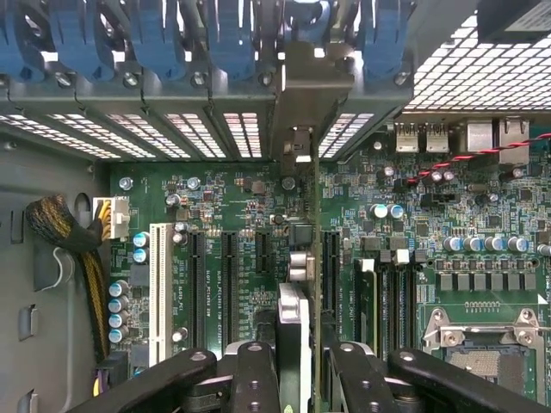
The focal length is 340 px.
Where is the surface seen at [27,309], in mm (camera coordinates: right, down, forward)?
(-109, 43, 148)

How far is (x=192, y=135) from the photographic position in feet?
0.482

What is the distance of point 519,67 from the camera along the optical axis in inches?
5.01

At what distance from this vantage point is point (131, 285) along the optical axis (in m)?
0.205

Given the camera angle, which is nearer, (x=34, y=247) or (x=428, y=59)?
(x=428, y=59)

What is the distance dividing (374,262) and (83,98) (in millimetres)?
159

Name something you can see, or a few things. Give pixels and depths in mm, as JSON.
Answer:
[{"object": "CPU socket", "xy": [485, 344], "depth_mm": 206}, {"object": "gpu", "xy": [295, 327], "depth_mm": 125}]

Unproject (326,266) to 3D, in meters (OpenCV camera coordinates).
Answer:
(0.031, 0.033, 0.204)

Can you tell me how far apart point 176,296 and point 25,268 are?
0.081 meters

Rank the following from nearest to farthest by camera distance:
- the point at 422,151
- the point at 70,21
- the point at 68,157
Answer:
the point at 70,21 → the point at 68,157 → the point at 422,151

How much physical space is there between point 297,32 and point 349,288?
0.155 m

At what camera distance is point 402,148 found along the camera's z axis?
0.642 ft

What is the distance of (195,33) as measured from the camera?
9.5 cm

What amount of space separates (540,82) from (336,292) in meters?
0.142

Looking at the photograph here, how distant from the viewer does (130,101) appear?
10.3 centimetres

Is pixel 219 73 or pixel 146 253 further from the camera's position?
pixel 146 253

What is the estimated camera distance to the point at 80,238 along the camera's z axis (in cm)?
14.8

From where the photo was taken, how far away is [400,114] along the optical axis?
0.592 ft
